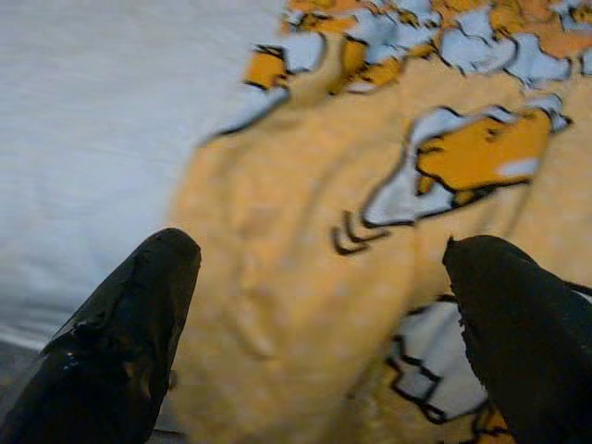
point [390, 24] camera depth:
525 millimetres
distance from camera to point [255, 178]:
345 millimetres
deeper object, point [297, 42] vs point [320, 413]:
point [297, 42]
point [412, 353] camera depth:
294 millimetres
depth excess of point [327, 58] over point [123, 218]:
105 millimetres
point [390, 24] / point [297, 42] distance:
161 millimetres
